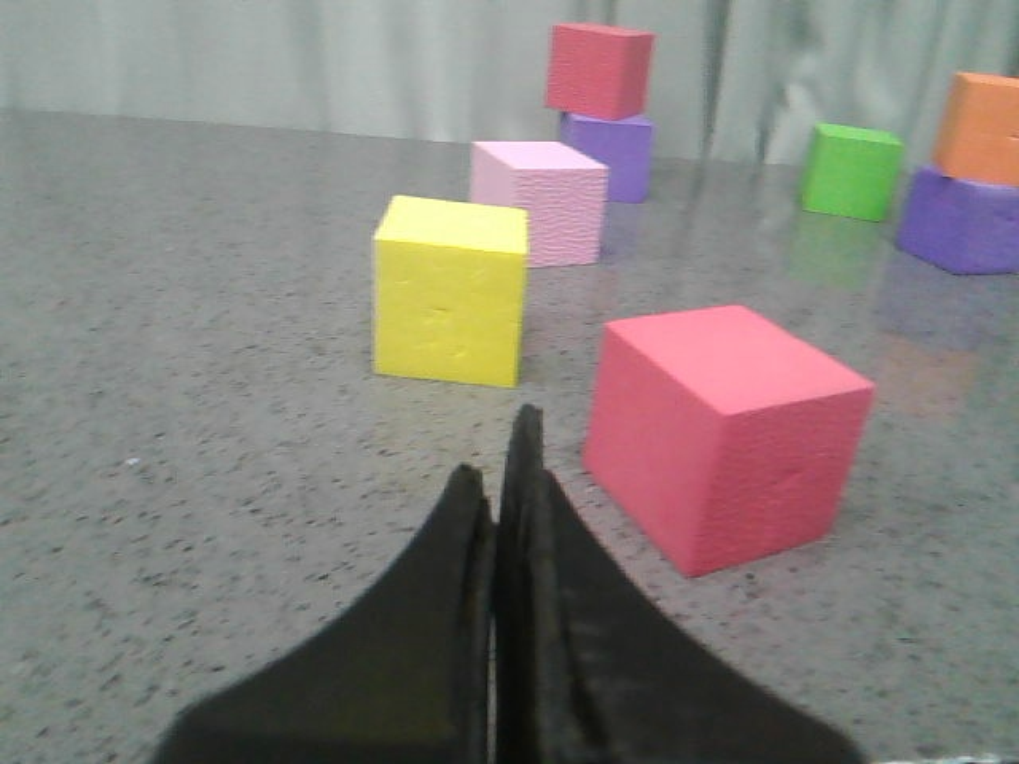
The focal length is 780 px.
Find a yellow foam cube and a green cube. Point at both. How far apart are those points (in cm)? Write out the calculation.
Yellow foam cube: pixel (451, 258), depth ~ 30.5 cm
Green cube: pixel (851, 175), depth ~ 61.9 cm
Difference across the image ~ 30.7 cm
Depth difference = 61.9 - 30.5 = 31.4 cm
Distance = sqrt(difference across the image**2 + depth difference**2) = sqrt(30.7**2 + 31.4**2) = 43.9 cm
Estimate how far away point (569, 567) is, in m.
0.09
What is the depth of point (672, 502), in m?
0.24
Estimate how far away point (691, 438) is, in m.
0.23
